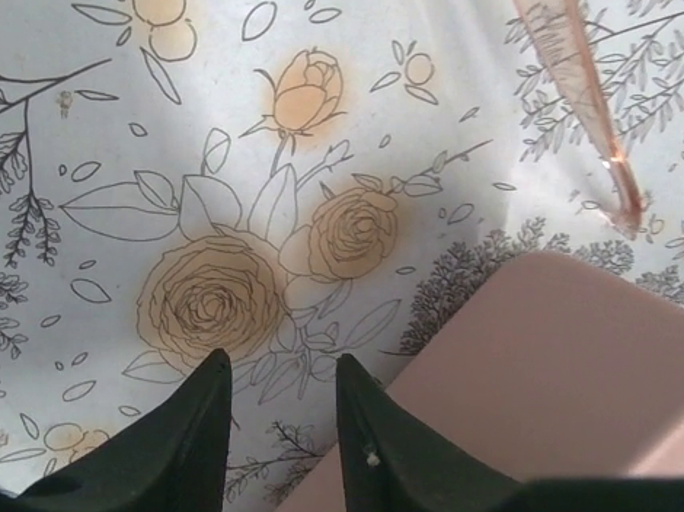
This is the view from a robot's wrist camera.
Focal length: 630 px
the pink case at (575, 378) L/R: right
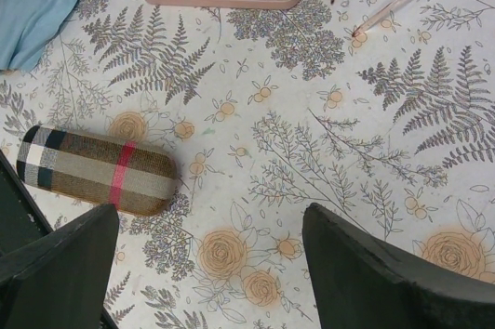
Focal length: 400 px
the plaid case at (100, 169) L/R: left
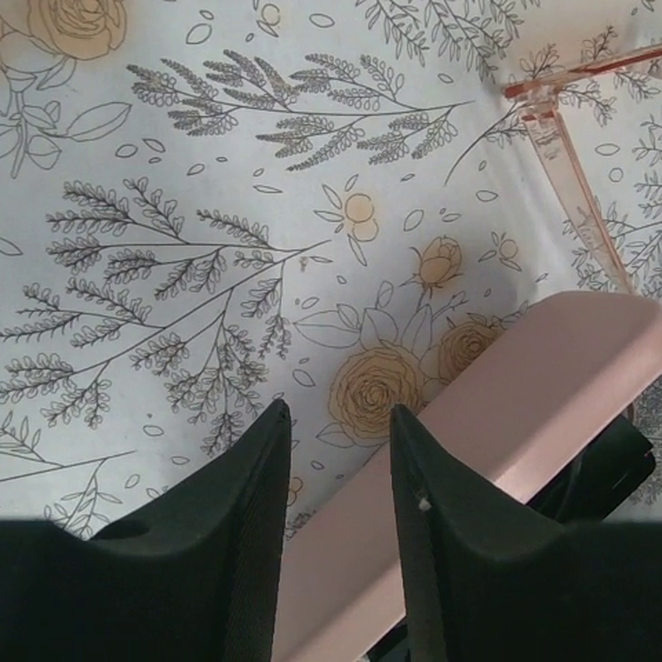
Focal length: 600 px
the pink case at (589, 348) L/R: right
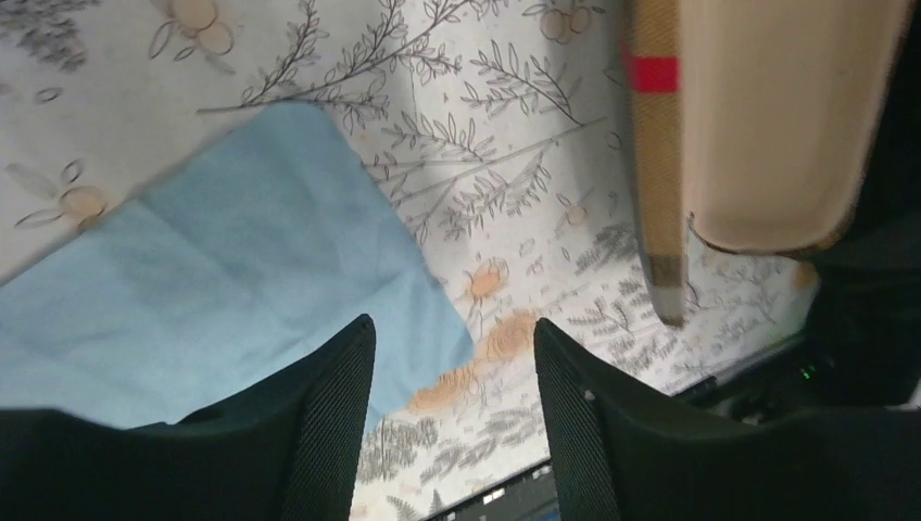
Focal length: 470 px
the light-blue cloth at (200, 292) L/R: left
